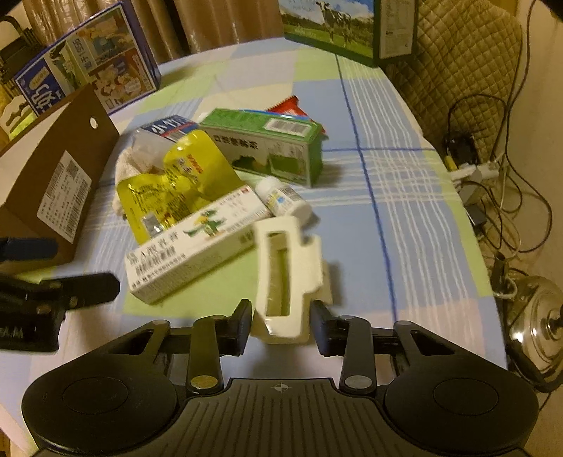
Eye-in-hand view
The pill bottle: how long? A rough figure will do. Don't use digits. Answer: Five centimetres
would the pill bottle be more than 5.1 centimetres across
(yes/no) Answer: No
